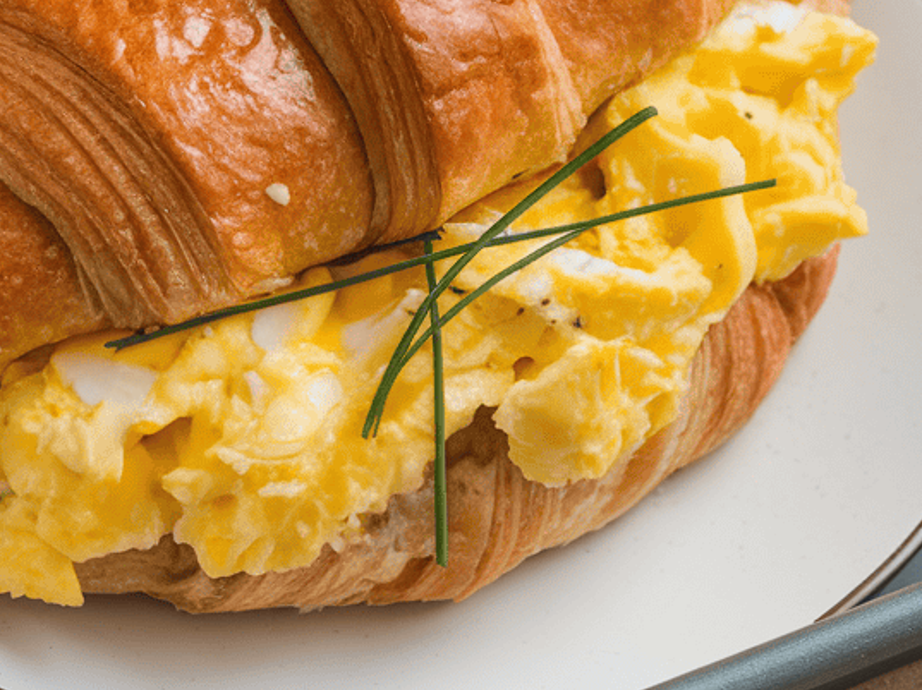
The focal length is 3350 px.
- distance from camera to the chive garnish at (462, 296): 391 mm
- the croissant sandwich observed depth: 386 mm
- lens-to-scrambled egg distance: 395 mm
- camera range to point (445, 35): 381 mm
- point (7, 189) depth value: 389 mm
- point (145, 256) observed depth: 382 mm
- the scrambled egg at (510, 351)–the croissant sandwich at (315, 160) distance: 33 mm
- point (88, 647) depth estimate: 397 mm
